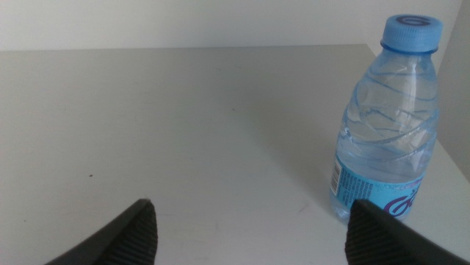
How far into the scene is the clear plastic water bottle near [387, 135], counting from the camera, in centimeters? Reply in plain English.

Close to 21.8 cm.

